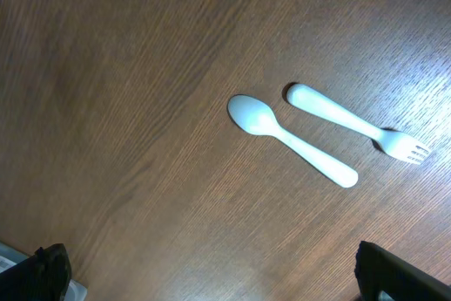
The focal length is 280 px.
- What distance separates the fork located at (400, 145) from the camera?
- Its depth is about 10.9 inches.
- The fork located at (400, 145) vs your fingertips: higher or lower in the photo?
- The fork located at (400, 145) is higher in the photo.
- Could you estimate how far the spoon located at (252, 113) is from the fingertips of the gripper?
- My estimate: 8.2 inches.
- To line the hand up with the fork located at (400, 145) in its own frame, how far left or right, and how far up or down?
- It's 7.6 inches to the right and 1.3 inches down.
